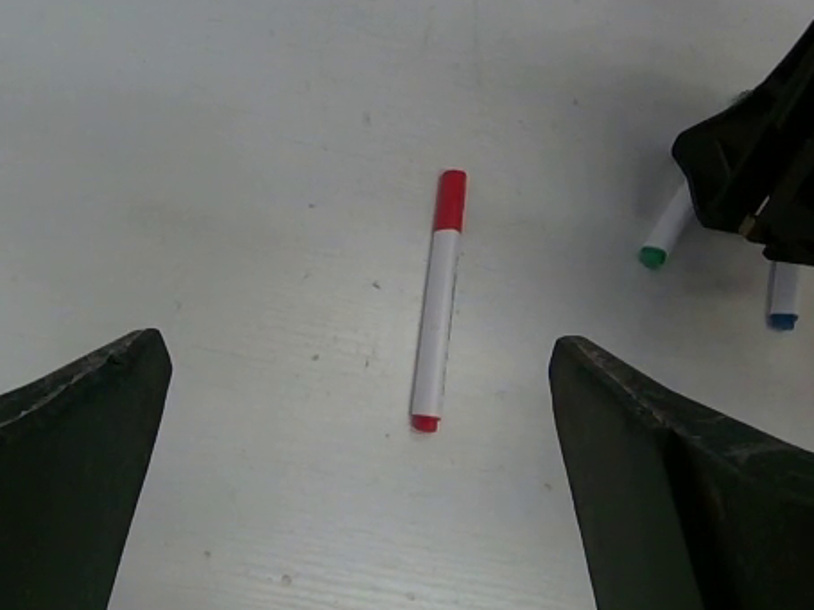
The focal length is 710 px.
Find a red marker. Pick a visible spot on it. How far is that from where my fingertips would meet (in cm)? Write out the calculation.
Where the fingertips would meet: pixel (355, 349), depth ≈ 14.9 cm
Red marker: pixel (438, 304), depth ≈ 32.6 cm
Ahead = object depth - fingertip depth = 32.6 - 14.9 = 17.7 cm
Right of the fingertips ≈ 3.2 cm
Down from the fingertips ≈ -0.1 cm
Distance = sqrt(ahead^2 + right^2 + down^2) = sqrt(17.7^2 + 3.2^2 + (-0.1)^2) = 18.0 cm
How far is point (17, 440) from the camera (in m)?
0.091
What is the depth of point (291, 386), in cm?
30.9
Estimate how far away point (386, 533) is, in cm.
30.5
